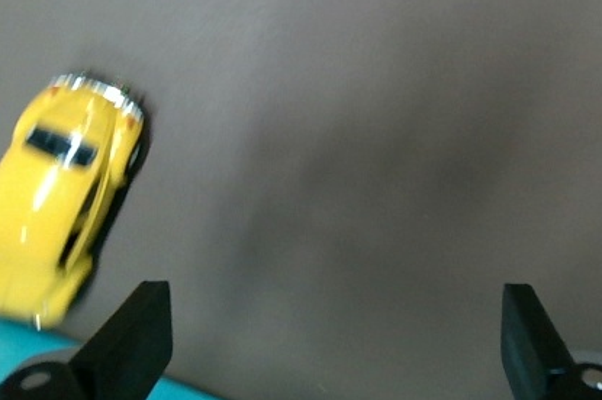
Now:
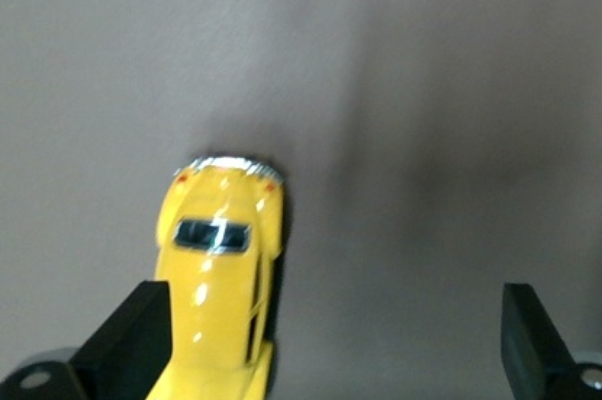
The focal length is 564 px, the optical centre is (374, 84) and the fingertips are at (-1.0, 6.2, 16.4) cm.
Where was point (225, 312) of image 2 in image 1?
[53, 220]
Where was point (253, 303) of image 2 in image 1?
[78, 217]
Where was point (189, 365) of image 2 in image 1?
[5, 261]
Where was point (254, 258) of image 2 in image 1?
[92, 180]
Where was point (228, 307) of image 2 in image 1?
[56, 217]
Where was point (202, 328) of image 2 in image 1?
[26, 228]
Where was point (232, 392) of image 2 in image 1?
[38, 290]
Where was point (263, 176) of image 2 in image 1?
[128, 110]
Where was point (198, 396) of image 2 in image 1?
[4, 288]
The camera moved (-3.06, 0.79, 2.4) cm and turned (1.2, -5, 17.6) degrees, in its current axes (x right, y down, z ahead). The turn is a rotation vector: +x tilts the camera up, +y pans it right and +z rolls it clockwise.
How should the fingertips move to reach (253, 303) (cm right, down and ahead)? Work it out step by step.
Match in image 1: (78, 217)
Lens distortion: small
Without the rotation = (78, 217) rotated by (-1.2, 5, -17.6) degrees = (189, 298)
Parallax in x = 189 - 253 = -64 px
Pixels from centre = 189 - 374 = -185 px
Depth = (focal length * move right - pixels from centre * move ahead) / parallax = (564 * (-3.06) - (-185) * 2.4) / (-64) = (-1725.84 - (-444)) / (-64) = -1281.84 / (-64) = 20.0 cm
Right of the camera = (x - centre x) * depth / focal length = (253 - 374) * 20.0 / 564 = -4.3 cm
Down from the camera = (y - centre y) * depth / focal length = (303 - 84) * 20.0 / 564 = 7.8 cm
Offset = (right, down, depth) - fingertips = (-4.3, 7.8, 20.0) - (-1.0, 6.2, 16.4) = (-3.3, 1.6, 3.6) cm
Between the fingers? no
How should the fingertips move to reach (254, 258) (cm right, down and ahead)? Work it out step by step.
Match in image 1: (92, 180)
Lens distortion: small
Without the rotation = (92, 180) rotated by (-1.2, 5, -17.6) degrees = (191, 259)
Parallax in x = 191 - 254 = -63 px
Pixels from centre = 191 - 374 = -183 px
Depth = (focal length * move right - pixels from centre * move ahead) / parallax = (564 * (-3.06) - (-183) * 2.4) / (-63) = (-1725.84 - (-439.2)) / (-63) = -1286.64 / (-63) = 20.4 cm
Right of the camera = (x - centre x) * depth / focal length = (254 - 374) * 20.4 / 564 = -4.3 cm
Down from the camera = (y - centre y) * depth / focal length = (258 - 84) * 20.4 / 564 = 6.3 cm
Offset = (right, down, depth) - fingertips = (-4.3, 6.3, 20.4) - (-1.0, 6.2, 16.4) = (-3.3, 0.1, 4.0) cm
Between the fingers? no
